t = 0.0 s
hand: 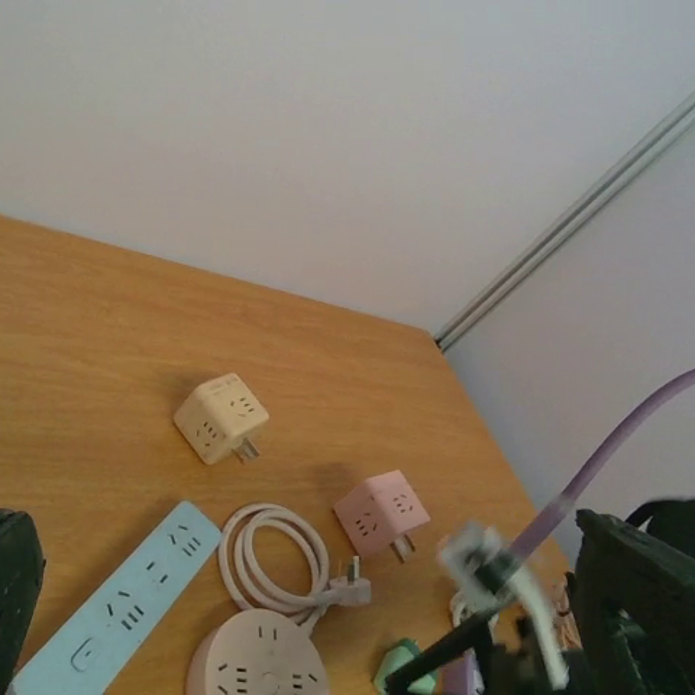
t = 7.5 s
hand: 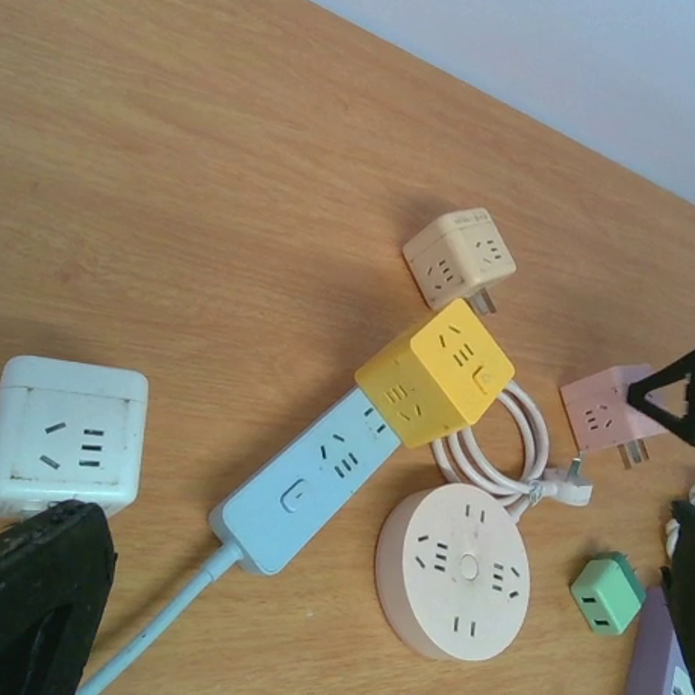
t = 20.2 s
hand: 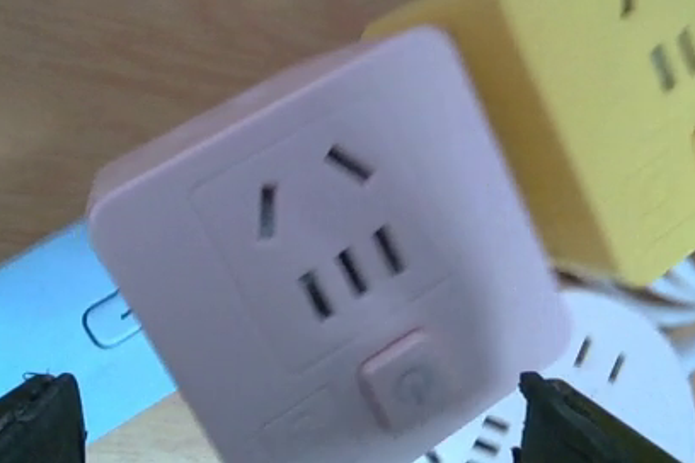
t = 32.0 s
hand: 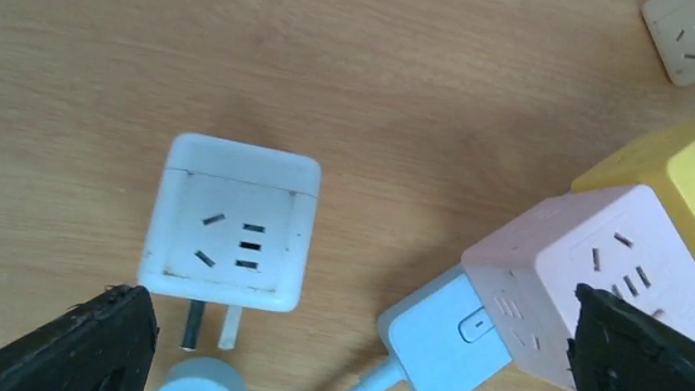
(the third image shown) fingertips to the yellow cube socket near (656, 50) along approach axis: 0.038 m
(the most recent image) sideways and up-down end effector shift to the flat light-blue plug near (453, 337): Right 0.040 m; down 0.092 m
